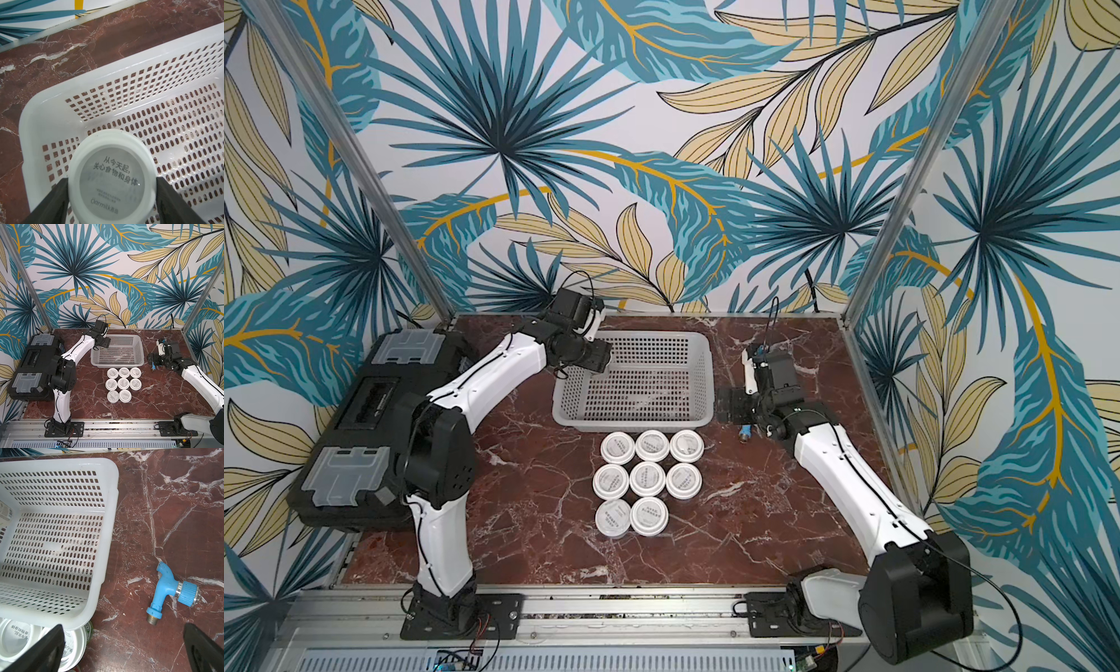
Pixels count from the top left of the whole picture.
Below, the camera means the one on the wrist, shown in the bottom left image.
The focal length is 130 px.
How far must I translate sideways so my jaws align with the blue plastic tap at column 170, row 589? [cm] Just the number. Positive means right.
+8
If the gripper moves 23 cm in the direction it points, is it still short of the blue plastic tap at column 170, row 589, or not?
no
